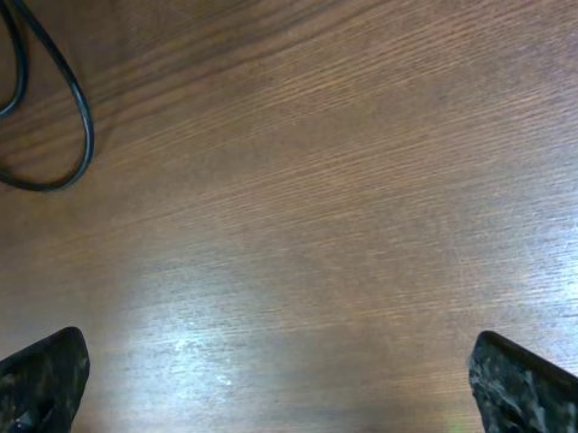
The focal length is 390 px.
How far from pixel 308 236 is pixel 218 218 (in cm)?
6.5

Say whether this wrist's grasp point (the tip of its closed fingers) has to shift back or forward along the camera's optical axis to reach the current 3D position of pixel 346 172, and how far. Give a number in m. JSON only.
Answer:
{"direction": "forward", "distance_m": 0.142}

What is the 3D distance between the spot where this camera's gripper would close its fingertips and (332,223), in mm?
160

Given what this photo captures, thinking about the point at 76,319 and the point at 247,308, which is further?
the point at 76,319

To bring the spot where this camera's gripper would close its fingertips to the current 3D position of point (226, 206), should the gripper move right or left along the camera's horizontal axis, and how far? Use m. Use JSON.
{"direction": "left", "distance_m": 0.040}

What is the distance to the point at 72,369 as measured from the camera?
0.288ft

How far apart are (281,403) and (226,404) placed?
5.0cm

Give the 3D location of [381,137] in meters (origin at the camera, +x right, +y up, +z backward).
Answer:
(0.053, 0.045, -0.225)

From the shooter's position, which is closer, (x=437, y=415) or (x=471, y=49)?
(x=471, y=49)

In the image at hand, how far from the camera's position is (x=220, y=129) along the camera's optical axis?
0.820ft

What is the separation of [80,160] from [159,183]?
0.069m

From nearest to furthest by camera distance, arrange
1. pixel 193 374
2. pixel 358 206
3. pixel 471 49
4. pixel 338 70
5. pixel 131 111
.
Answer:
pixel 471 49
pixel 338 70
pixel 358 206
pixel 131 111
pixel 193 374

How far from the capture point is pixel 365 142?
22.8 centimetres

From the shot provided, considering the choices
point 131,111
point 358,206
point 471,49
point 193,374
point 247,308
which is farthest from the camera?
point 193,374

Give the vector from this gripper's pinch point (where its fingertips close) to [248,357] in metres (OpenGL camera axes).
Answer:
(-0.029, -0.076, -0.209)

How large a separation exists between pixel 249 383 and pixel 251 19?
0.263 m

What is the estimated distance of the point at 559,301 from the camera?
22.6 centimetres

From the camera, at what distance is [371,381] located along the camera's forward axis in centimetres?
28.0

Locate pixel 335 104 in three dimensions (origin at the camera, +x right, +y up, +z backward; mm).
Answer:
(27, 65, -226)

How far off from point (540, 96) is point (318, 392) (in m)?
0.241

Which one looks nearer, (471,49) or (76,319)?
(471,49)

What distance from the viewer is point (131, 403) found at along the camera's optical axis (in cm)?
36.2

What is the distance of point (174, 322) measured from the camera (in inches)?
12.37

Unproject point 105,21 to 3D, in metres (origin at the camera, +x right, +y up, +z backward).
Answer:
(-0.119, 0.127, -0.248)

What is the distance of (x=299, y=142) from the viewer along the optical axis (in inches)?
9.41

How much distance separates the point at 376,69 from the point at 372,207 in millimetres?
79

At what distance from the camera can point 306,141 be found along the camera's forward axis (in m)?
0.237
